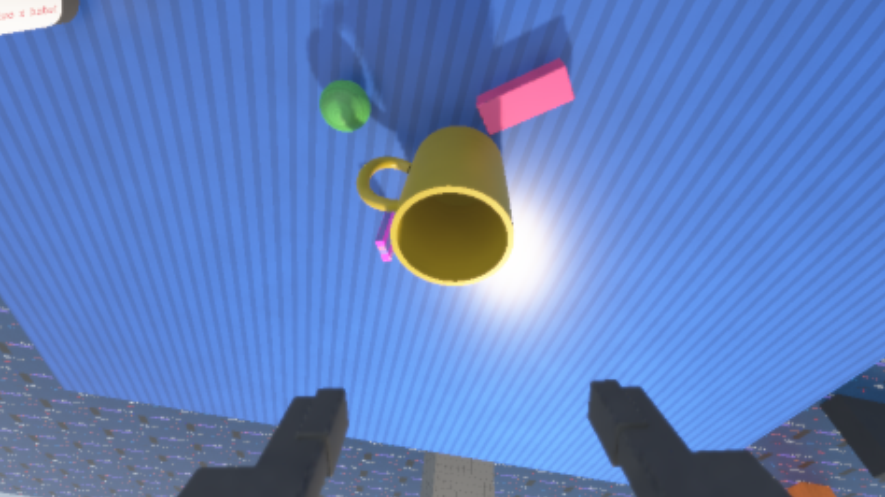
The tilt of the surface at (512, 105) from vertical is 90 degrees.
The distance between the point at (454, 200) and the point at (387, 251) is 82 mm.
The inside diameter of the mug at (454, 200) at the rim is 79 mm.
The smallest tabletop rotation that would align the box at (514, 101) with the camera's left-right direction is 27 degrees.
